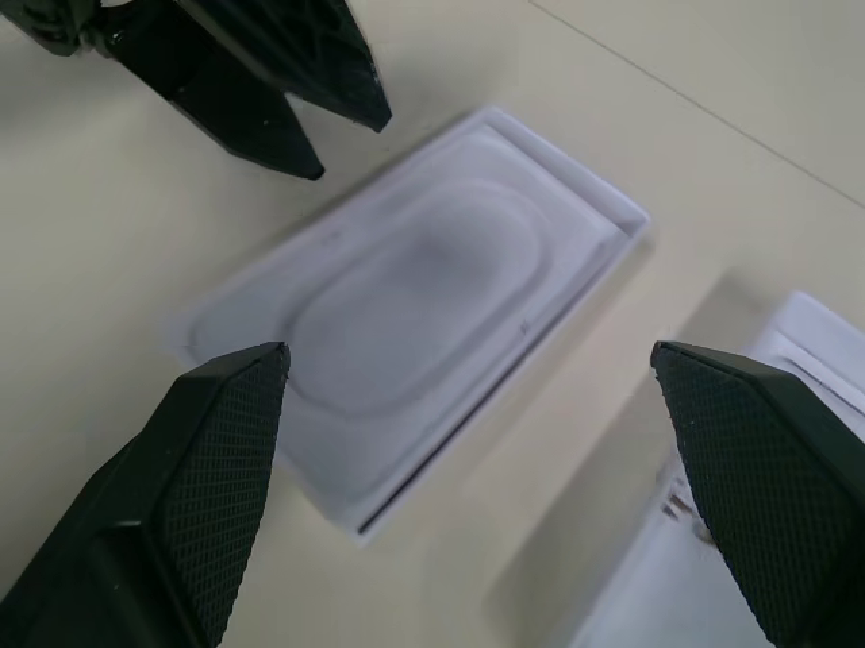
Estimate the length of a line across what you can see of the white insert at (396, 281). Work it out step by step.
Actual size ~ 9.6 cm
Opposite edges: (325, 216), (501, 378)
Size in the image = sqrt((501 - 325)**2 + (378 - 216)**2) = 239 px
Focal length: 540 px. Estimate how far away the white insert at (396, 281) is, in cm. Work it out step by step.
Depth = focal length * actual size / size in the image = 540 * 9.6 / 239 = 21.7 cm
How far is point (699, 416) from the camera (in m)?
0.086
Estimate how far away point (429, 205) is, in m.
0.224
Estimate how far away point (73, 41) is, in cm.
13.9
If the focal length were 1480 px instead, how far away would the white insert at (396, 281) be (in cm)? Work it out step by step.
Depth = focal length * actual size / size in the image = 1480 * 9.6 / 239 = 59.4 cm
